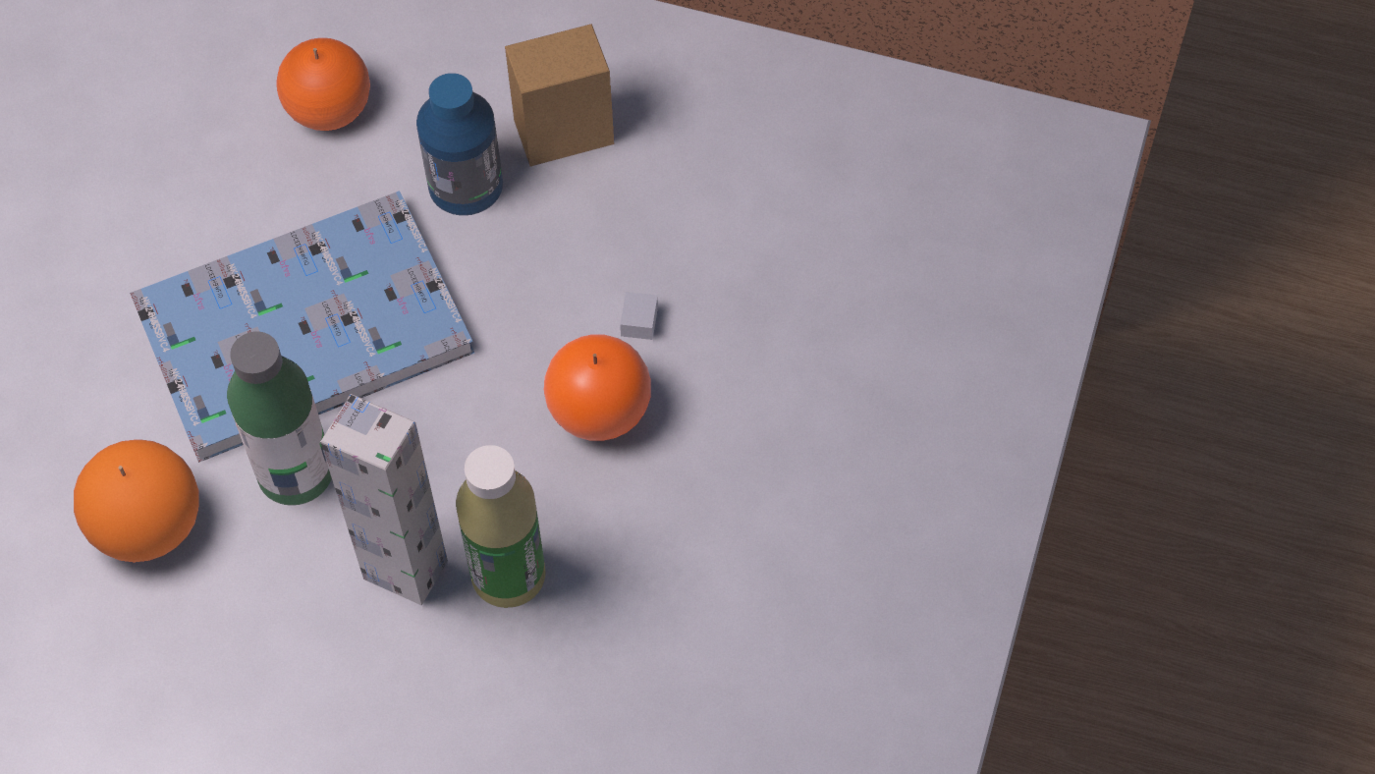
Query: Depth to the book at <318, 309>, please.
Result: Maybe 1.59 metres.
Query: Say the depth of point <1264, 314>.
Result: Its depth is about 2.32 metres.
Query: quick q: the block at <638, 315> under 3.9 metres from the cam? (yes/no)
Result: yes
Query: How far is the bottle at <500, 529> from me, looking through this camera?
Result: The depth is 1.40 metres.
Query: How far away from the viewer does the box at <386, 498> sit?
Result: The depth is 1.37 metres.
